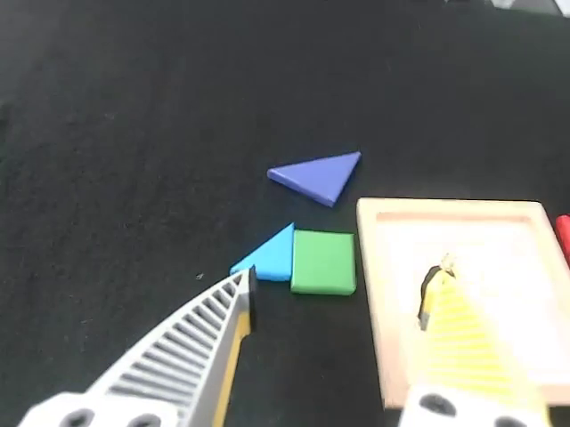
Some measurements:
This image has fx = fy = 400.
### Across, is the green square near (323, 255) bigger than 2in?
nope

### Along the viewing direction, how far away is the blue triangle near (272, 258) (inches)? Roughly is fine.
9in

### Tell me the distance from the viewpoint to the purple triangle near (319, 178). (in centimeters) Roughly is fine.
26cm

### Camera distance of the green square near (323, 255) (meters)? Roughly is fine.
0.23m

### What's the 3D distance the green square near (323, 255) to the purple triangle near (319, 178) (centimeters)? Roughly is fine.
5cm

